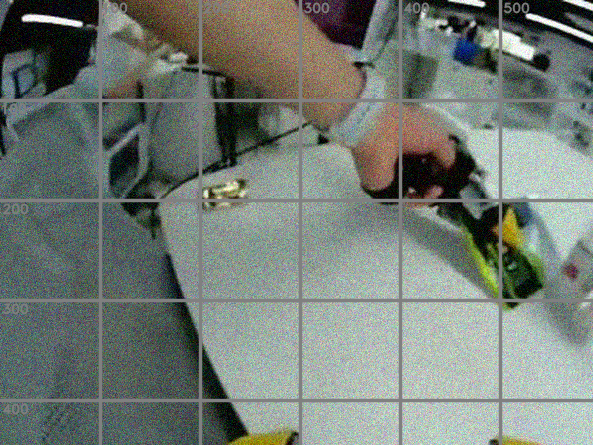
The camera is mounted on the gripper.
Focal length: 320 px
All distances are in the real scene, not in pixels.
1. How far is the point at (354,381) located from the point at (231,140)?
163.6 cm
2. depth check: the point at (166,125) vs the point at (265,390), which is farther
the point at (166,125)
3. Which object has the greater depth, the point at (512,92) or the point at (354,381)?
the point at (512,92)
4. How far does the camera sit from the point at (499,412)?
16.6 cm
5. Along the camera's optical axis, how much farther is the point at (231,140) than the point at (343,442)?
151.5 cm
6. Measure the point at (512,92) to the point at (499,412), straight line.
205.5 cm
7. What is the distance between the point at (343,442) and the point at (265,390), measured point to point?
6.6 cm
